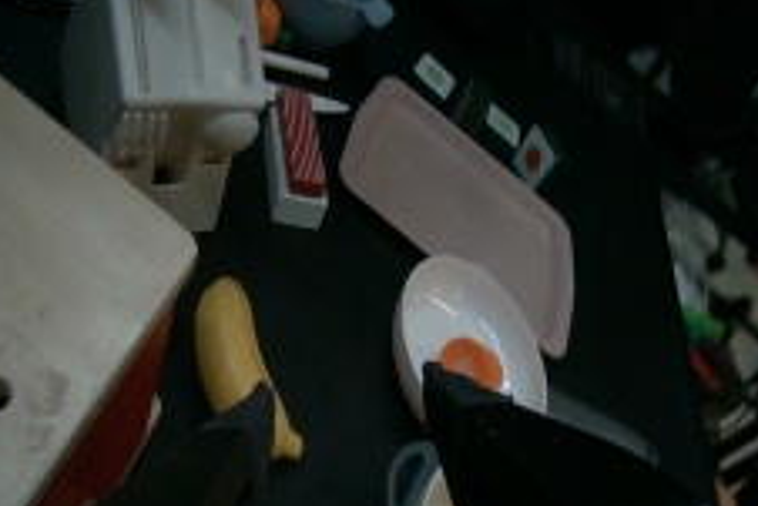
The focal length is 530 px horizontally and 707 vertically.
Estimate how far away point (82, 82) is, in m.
0.262
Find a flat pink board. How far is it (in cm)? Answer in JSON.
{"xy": [447, 185], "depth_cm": 43.6}
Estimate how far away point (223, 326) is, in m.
0.268
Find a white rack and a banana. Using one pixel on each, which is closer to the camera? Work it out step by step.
White rack: pixel (162, 51), depth ≈ 21.9 cm
Banana: pixel (236, 360), depth ≈ 26.3 cm
Depths: 21.9 < 26.3
Closer to the camera: white rack
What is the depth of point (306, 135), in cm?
35.1
